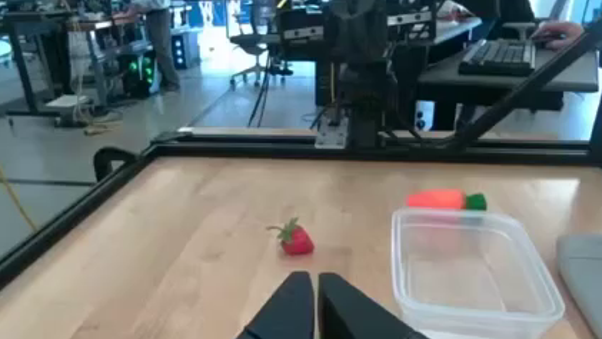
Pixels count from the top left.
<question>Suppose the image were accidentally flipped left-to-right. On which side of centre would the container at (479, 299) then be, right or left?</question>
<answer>left</answer>
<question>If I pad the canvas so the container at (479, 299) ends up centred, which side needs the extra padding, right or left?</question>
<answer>right</answer>
